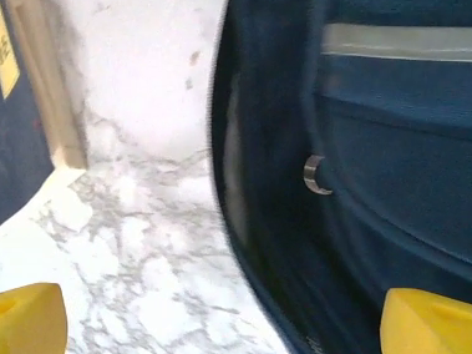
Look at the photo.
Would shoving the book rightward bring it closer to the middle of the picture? Yes
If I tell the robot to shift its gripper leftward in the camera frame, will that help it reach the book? Yes
